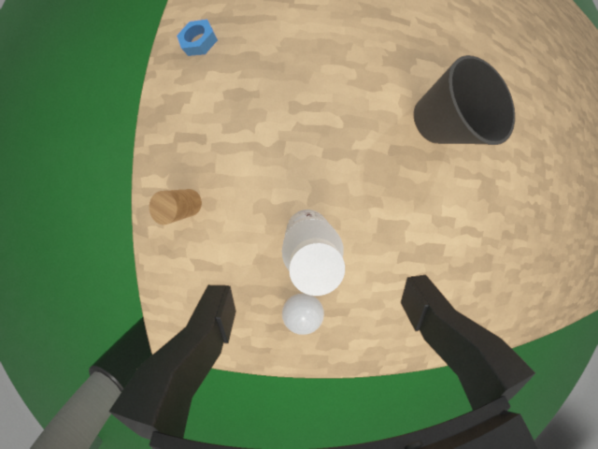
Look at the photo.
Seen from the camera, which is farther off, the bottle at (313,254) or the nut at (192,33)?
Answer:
nut
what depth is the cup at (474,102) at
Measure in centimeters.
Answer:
18.3
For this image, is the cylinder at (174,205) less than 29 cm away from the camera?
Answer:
Yes.
